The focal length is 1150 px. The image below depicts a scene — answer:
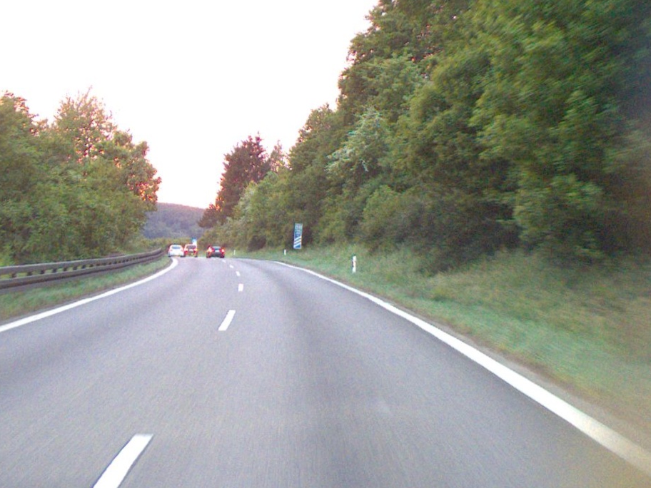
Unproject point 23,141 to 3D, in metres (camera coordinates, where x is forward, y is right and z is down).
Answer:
(61.36, -16.02, -5.16)

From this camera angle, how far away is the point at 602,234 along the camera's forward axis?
28.2 meters

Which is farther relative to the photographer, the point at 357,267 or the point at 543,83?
the point at 357,267

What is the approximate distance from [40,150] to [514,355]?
5036 cm

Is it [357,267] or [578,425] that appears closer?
[578,425]

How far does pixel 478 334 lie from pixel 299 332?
10.1ft

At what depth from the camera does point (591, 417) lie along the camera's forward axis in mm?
10380

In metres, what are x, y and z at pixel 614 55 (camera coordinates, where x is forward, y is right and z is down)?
(26.49, 6.67, -4.15)

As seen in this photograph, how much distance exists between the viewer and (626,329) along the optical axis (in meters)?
17.8

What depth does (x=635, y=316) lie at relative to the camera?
17.8 metres

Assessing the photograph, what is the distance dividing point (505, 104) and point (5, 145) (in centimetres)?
3703

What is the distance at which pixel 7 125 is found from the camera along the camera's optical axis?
190 feet

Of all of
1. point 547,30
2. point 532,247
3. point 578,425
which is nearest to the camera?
point 578,425

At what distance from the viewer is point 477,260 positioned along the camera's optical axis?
1588 inches

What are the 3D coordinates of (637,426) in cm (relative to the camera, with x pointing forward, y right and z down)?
(1005, 273, 152)

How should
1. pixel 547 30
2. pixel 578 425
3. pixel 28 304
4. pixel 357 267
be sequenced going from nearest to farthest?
pixel 578 425 → pixel 547 30 → pixel 28 304 → pixel 357 267

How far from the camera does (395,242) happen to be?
59.5 metres

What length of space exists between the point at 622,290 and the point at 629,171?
298 cm

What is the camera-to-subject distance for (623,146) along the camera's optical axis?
23.6m

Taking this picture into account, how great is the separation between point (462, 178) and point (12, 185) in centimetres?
2943

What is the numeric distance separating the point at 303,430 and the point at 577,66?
55.9ft

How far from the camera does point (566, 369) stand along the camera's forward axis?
44.6 feet

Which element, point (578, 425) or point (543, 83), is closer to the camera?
point (578, 425)
